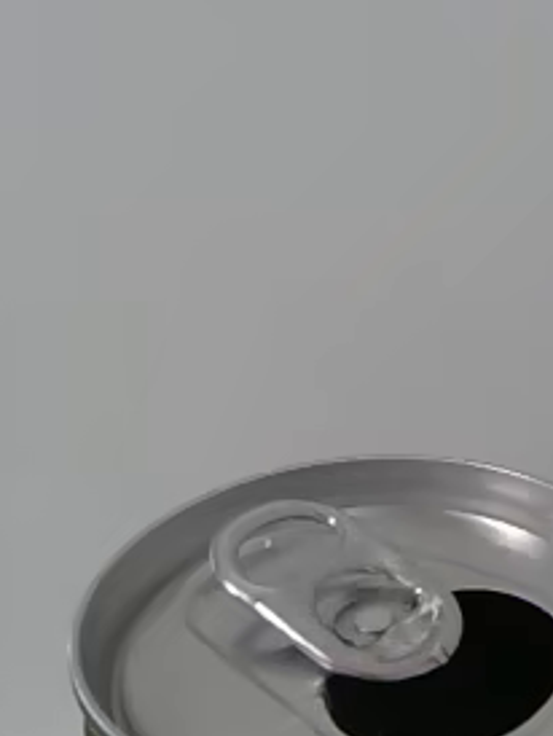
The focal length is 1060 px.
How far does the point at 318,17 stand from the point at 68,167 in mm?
137

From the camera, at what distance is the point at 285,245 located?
25.5 centimetres

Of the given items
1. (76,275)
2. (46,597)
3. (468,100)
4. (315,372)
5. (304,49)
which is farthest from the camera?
(46,597)

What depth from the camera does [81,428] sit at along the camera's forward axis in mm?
399

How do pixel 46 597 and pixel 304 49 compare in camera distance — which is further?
pixel 46 597

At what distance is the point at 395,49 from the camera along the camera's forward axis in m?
0.206

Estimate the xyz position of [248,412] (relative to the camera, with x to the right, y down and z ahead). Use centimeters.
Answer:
(-0.7, 1.3, 29.4)

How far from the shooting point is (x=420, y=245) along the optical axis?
21.6 centimetres

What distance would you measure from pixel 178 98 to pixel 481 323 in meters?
0.109

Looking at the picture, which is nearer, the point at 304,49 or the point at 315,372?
the point at 304,49

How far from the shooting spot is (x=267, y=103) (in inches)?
9.61

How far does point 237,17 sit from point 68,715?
1.412 ft

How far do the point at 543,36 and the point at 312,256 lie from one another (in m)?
0.085

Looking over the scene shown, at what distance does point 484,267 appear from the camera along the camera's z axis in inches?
7.97

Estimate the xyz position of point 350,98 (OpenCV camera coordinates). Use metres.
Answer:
(0.015, -0.054, 0.221)

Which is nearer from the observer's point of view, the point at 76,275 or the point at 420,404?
the point at 420,404

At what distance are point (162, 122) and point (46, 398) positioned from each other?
0.165m

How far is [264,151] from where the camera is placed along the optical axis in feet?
0.823

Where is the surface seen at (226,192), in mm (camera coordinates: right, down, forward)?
(-12, -43, 268)

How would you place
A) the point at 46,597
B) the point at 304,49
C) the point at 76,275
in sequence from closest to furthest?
the point at 304,49 → the point at 76,275 → the point at 46,597

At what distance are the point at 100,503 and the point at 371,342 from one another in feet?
0.661

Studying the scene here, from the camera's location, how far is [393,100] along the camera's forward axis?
0.210 meters

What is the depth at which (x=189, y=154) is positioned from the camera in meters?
0.278
